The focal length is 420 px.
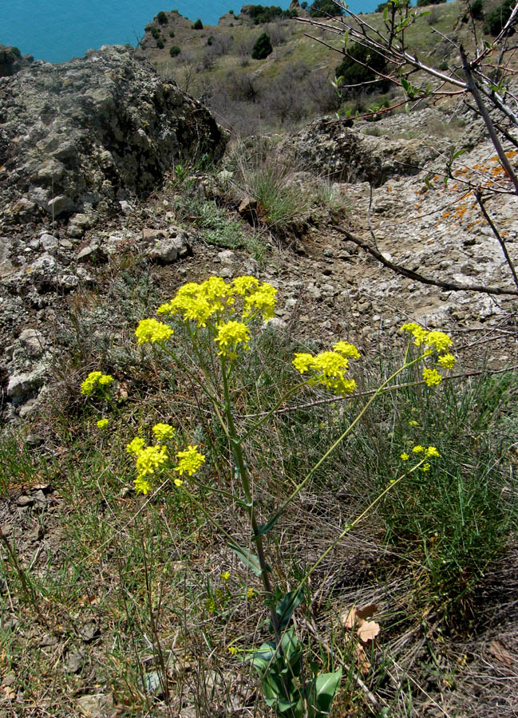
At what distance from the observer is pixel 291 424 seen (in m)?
2.46

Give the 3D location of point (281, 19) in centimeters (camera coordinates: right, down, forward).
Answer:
(175, -2658, 3291)

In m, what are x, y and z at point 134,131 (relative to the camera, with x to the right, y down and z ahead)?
(-1.31, -2.40, 4.43)

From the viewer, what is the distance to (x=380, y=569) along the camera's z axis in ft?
6.19

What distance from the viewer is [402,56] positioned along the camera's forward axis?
175cm

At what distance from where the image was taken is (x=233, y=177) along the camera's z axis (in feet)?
16.3

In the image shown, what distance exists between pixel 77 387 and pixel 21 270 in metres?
1.22

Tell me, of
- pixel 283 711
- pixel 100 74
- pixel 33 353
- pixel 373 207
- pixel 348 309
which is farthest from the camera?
pixel 373 207

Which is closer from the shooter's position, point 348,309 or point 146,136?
point 348,309

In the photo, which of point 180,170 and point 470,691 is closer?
point 470,691

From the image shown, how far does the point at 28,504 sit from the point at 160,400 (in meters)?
0.95

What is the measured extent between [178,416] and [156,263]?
5.41 feet

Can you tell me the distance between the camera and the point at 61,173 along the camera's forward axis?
373cm

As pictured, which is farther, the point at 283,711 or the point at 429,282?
the point at 429,282

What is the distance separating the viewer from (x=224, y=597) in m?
1.81

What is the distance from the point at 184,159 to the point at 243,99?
50.7 ft

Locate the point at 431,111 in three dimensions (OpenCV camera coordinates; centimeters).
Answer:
(322, -463, 785)

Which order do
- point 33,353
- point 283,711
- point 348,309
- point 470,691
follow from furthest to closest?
1. point 348,309
2. point 33,353
3. point 470,691
4. point 283,711

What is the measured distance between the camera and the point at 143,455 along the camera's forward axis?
1.31 metres

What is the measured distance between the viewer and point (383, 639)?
1.70 m

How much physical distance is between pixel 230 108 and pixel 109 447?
44.3 ft

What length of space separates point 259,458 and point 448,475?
927 mm

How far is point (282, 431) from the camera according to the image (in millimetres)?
2383
